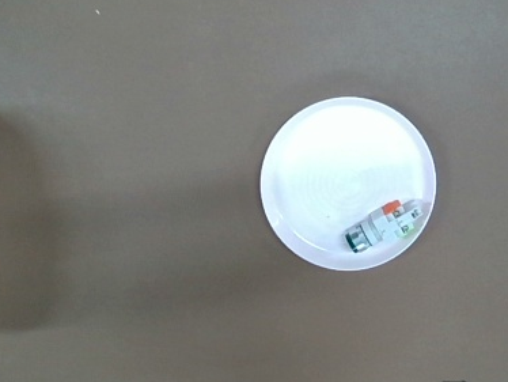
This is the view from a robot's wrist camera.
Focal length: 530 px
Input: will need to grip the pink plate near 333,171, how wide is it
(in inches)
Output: 7.1 in.
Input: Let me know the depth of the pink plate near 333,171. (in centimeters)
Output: 54.4 cm.
